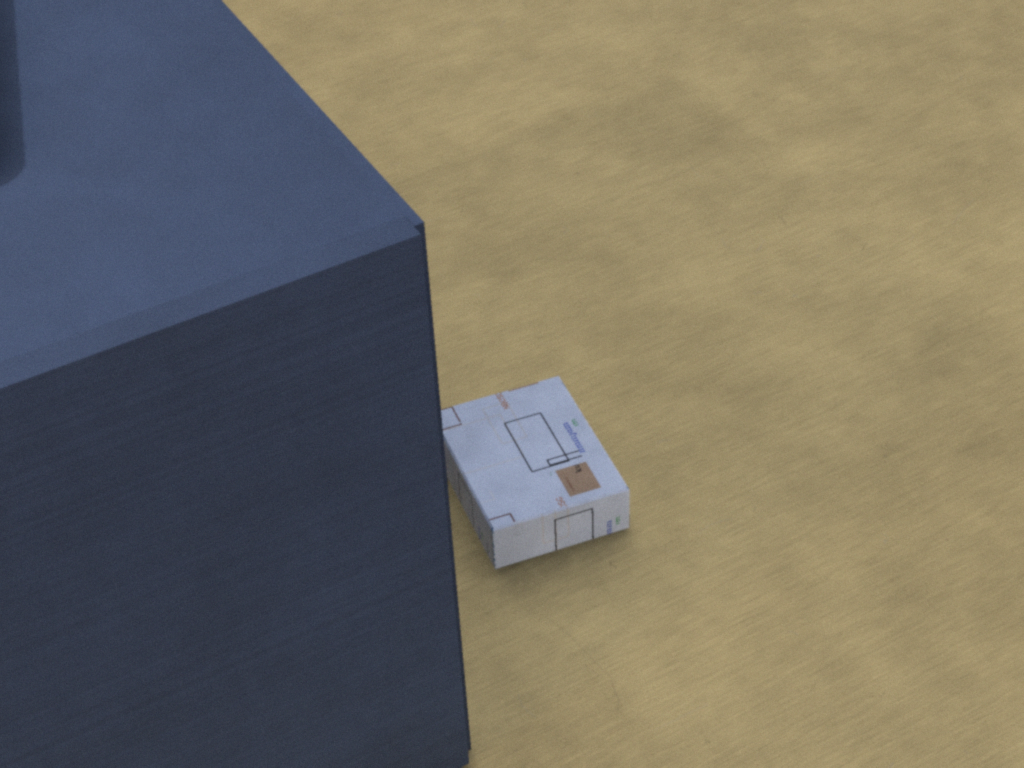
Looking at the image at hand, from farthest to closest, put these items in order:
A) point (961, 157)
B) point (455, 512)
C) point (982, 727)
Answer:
point (961, 157), point (455, 512), point (982, 727)

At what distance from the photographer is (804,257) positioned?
0.87 meters

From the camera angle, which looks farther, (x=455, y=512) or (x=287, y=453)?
(x=455, y=512)

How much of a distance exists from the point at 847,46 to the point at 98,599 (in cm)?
59.6

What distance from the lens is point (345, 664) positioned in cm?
59.9

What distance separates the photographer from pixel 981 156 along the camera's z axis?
91.9 centimetres

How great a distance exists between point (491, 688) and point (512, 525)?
0.06 m

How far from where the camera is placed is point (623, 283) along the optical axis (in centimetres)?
85.8

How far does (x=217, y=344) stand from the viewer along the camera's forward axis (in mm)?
499

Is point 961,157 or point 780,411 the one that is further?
point 961,157

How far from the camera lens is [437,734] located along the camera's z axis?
25.36 inches

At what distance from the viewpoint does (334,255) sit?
507 millimetres

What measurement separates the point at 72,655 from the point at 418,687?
12.9cm

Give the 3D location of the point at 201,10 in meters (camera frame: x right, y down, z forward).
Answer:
(-0.098, -0.118, 0.606)

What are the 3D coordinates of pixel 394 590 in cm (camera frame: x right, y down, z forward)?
(-3.6, 6.3, 59.1)

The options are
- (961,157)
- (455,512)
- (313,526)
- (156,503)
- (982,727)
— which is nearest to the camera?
(156,503)

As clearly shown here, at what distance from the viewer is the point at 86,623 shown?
53.3 centimetres

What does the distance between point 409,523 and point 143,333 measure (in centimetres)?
12.2

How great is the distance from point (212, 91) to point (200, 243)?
75mm

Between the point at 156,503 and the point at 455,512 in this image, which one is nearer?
the point at 156,503

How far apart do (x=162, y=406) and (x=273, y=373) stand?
31mm

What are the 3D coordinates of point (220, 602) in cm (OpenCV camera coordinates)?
(-8.4, 6.3, 55.5)

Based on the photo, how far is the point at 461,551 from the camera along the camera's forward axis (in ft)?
2.42
